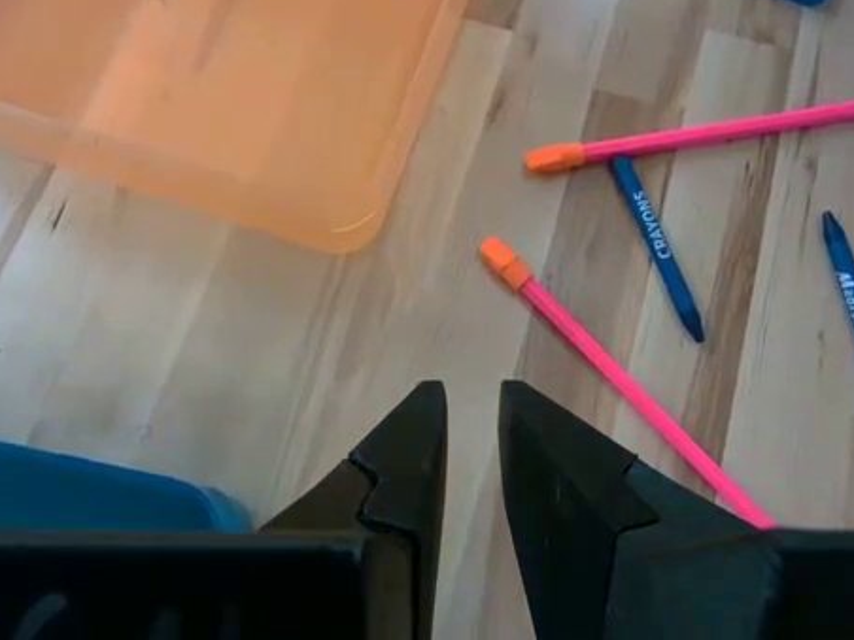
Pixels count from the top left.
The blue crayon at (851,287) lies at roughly 25.1 cm from the camera.
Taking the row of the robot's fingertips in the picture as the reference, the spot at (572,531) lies below it.
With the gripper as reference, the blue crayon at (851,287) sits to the right.
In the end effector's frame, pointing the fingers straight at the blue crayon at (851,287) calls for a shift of 16.6 cm right and 2.4 cm down.
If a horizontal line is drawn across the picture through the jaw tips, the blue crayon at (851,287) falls above it.
